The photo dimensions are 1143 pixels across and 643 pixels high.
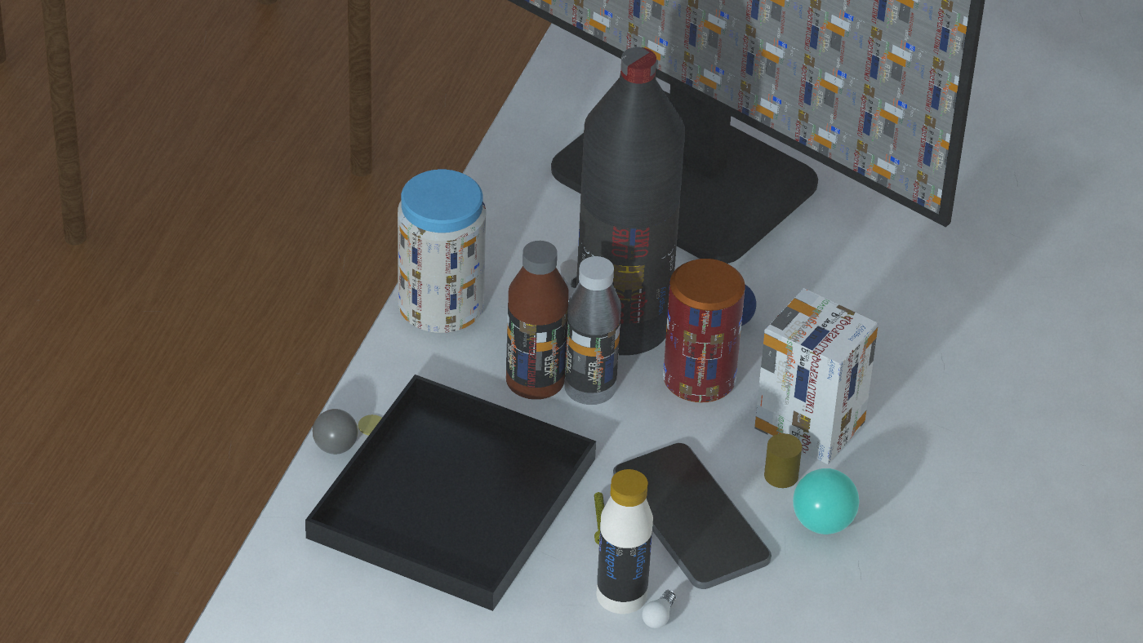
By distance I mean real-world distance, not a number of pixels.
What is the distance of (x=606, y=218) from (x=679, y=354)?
140mm

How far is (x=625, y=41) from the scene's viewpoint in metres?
3.077

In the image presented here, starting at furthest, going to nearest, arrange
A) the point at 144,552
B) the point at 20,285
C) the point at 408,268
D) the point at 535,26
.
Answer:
the point at 535,26 → the point at 20,285 → the point at 144,552 → the point at 408,268

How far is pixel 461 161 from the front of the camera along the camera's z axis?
4213mm

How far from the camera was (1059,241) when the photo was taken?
3.089m

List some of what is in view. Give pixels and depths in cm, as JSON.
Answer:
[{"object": "bottle", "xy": [537, 325], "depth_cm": 284.8}, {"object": "can", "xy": [703, 330], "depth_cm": 284.8}]

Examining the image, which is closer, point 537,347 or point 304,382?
point 537,347

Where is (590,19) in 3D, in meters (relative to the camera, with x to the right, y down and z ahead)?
(0.018, -0.287, 3.092)

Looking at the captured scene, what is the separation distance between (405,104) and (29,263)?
1.839 feet

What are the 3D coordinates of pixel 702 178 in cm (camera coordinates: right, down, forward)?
(12.6, -13.8, 312.3)

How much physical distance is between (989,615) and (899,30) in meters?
0.516

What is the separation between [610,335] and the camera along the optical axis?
9.372ft

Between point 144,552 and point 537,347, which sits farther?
point 144,552

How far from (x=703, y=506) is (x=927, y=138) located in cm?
38.9

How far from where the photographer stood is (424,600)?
273.4 cm

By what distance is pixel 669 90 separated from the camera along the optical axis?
3233 millimetres

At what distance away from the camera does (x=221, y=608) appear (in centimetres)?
271.9

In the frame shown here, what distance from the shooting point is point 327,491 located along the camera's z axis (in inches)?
109.81
